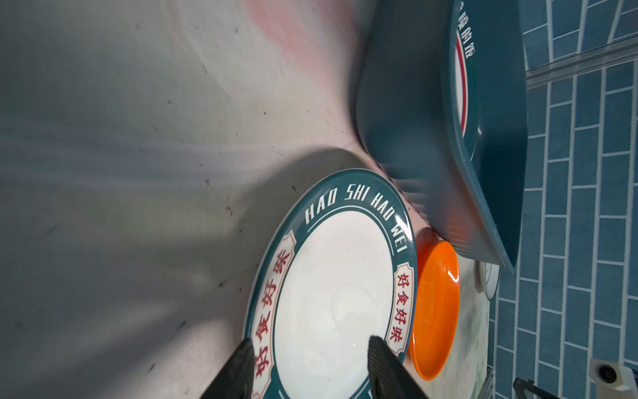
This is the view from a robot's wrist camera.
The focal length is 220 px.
- How far apart, point to point, are the spot at (419, 124) and the spot at (448, 208)?
a: 10.1cm b: 17.4cm c: 30.2cm d: 52.3cm
- a: 10.1cm
- Which is the more distant of the spot at (381, 253) and the spot at (419, 124)?
a: the spot at (381, 253) b: the spot at (419, 124)
- a: the spot at (381, 253)
- Which is the closer of the two, the spot at (443, 191) or the spot at (503, 309)?
a: the spot at (443, 191) b: the spot at (503, 309)
- a: the spot at (443, 191)
- In this picture, how far from the camera is the spot at (448, 208)?
a: 19.8cm b: 4.6cm c: 41.1cm d: 9.5cm
- a: 19.8cm
- Give me the depth of the spot at (145, 366).
a: 16.1cm b: 9.0cm
- b: 9.0cm
- depth of the spot at (296, 22)
a: 13.3cm b: 6.5cm
- a: 13.3cm
- how far is it the spot at (145, 366) to the spot at (503, 309)
a: 38.7cm b: 83.4cm c: 17.9cm
- b: 83.4cm
